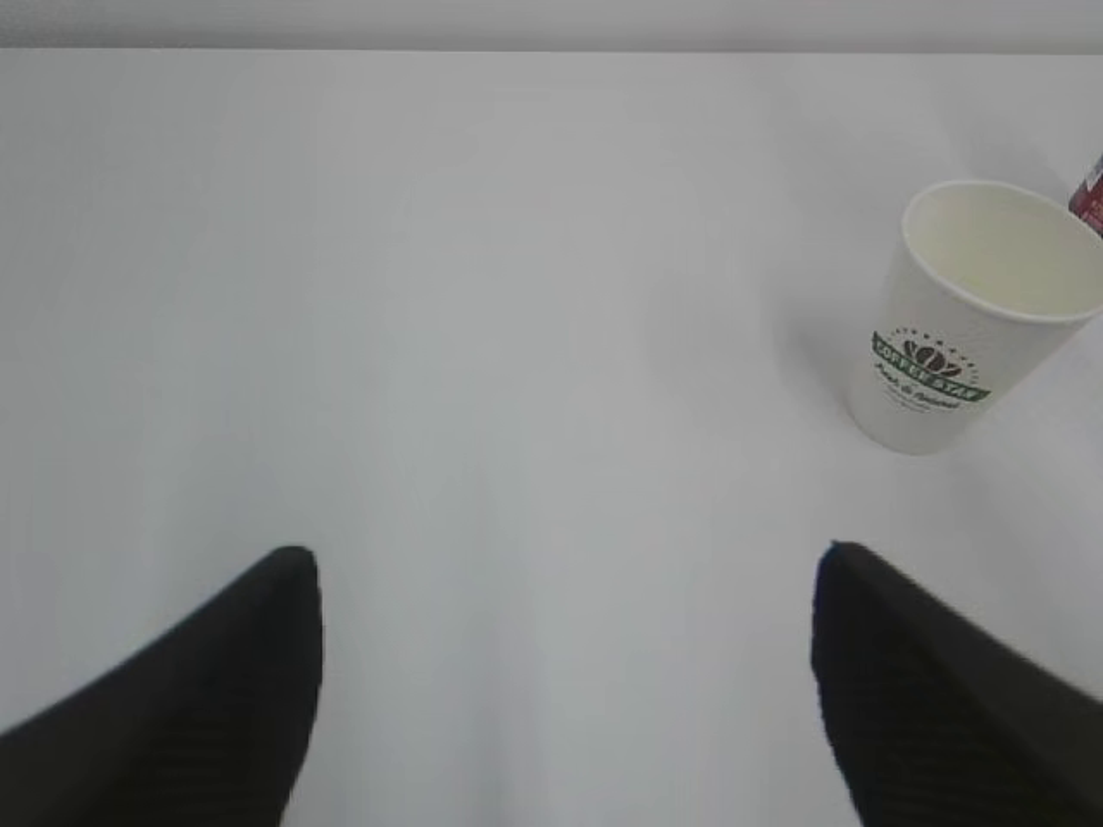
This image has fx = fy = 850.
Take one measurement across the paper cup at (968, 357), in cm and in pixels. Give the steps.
Real span ≈ 12.9 cm
Opposite edges: (935, 452), (1028, 191)
Span in pixels = √((1028 − 935)² + (452 − 191)²) = 277 px
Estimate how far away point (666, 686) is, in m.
0.345
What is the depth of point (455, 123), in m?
0.574
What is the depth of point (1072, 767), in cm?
6.7
